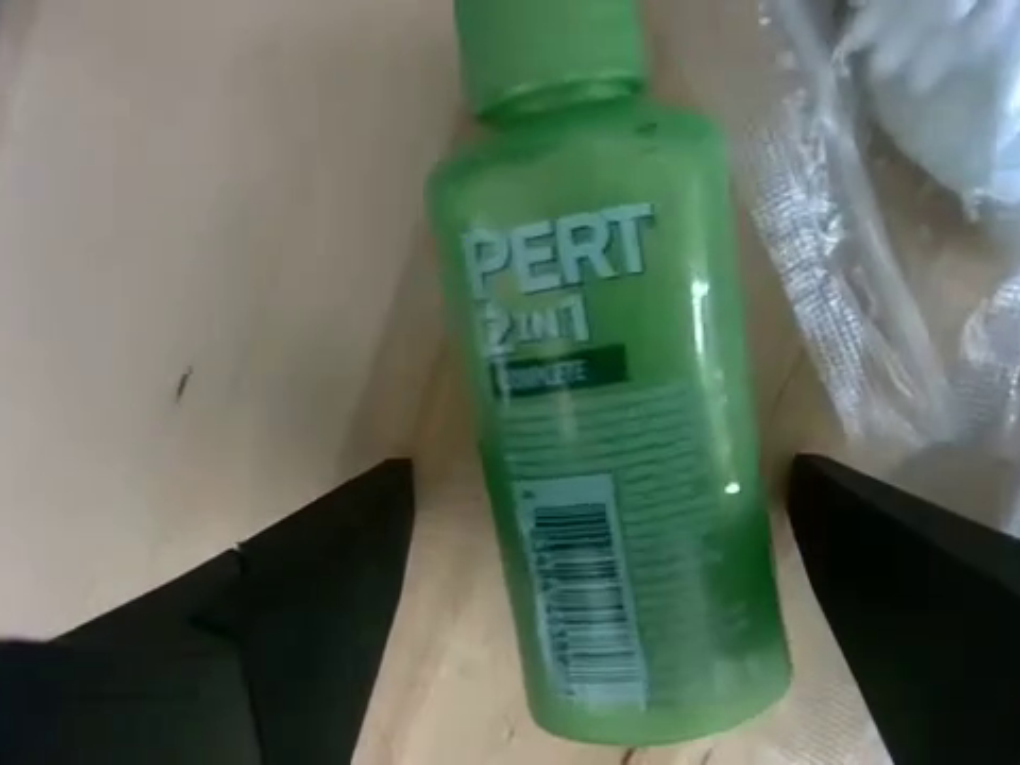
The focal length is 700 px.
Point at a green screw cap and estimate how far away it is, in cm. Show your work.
Location: (551, 47)
Endpoints: (462, 59), (641, 31)
Apparent span = √((641 − 462)² + (59 − 31)²) = 181 px
Physical span ≈ 2.1 cm
Depth = focal length × physical span / apparent span = 700 × 2.1 / 181 = 8.1 cm
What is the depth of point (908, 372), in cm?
10.0
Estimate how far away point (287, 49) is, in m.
0.097
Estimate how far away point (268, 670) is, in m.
0.063
